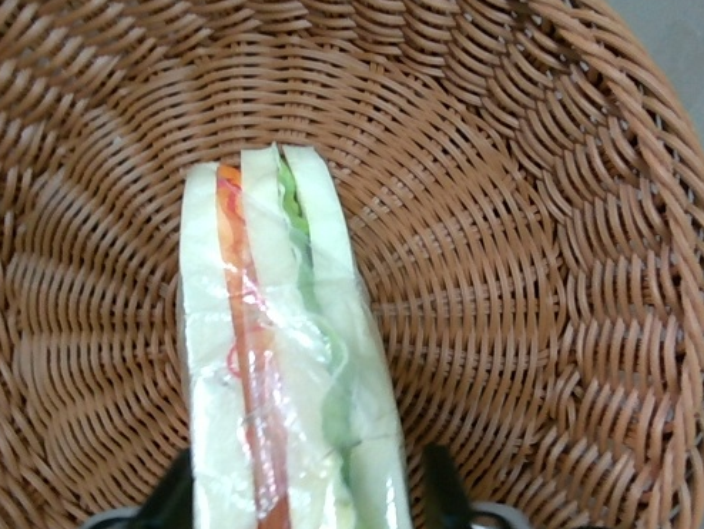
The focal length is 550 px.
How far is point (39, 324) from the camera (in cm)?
22.2
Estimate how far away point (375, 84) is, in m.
0.206
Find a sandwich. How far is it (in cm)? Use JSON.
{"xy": [282, 372], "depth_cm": 13.1}
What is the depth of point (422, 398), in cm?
21.2
